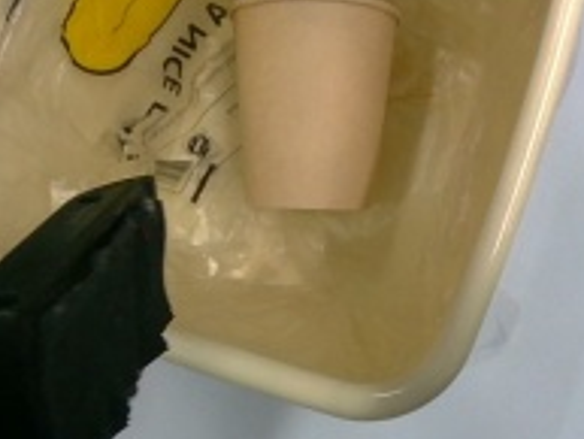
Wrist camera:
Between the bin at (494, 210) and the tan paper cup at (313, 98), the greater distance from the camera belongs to the tan paper cup.
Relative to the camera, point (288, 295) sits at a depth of 283 millimetres.
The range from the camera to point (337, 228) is 305 millimetres.
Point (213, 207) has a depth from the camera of 320 millimetres.
